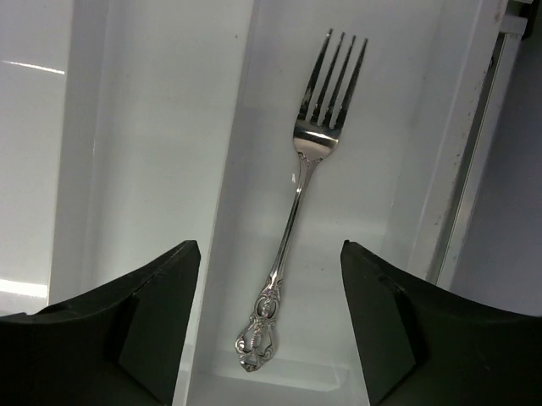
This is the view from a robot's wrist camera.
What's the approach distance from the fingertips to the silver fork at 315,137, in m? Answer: approximately 0.071 metres
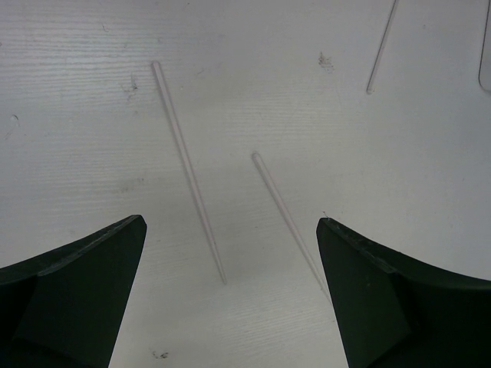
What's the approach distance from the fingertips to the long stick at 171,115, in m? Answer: approximately 0.140 metres
